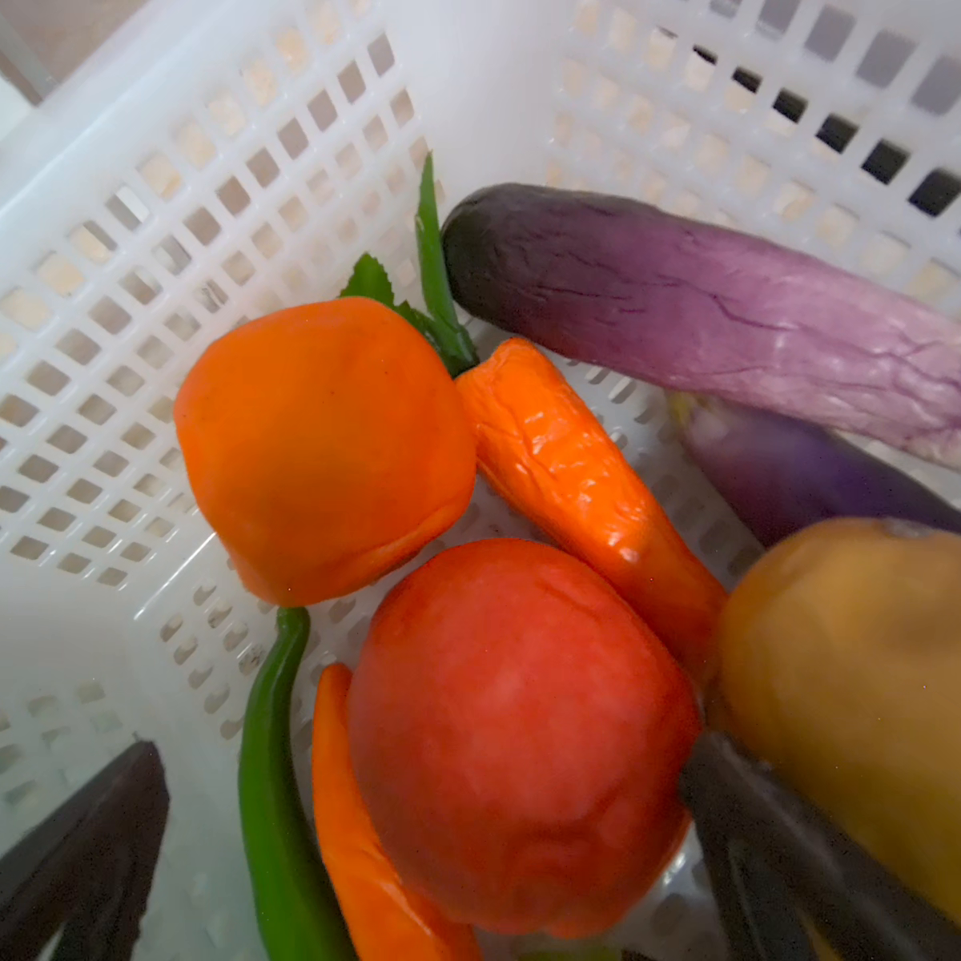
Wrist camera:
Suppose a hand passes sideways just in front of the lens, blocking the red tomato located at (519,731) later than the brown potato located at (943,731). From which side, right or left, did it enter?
right
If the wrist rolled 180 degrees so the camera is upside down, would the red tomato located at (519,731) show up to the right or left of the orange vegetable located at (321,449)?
left
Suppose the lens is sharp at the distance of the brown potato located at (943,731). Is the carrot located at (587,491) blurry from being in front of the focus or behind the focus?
behind the focus
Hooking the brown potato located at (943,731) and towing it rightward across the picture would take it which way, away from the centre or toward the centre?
away from the centre
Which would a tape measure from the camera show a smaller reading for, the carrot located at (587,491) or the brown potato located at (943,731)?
the brown potato
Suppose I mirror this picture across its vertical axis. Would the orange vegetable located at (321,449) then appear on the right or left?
right
